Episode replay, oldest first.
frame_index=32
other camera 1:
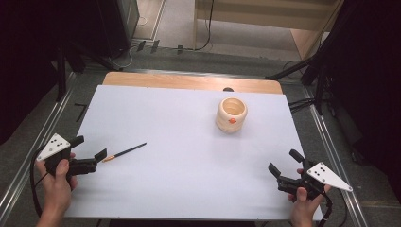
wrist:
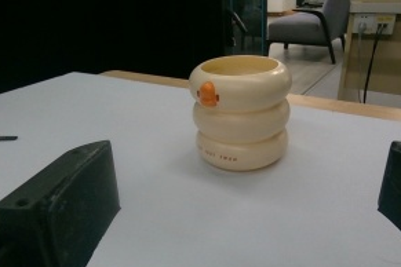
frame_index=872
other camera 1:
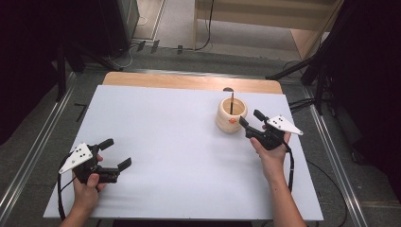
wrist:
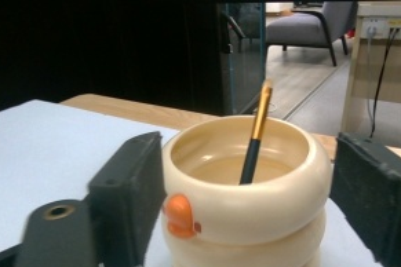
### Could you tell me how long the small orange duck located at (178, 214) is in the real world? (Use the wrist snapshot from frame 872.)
2.0 cm

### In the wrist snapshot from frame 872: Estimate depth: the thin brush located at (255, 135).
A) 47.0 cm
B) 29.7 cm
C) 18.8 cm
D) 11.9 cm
C

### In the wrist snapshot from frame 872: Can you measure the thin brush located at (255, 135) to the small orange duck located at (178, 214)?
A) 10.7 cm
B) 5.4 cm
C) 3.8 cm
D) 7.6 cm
D

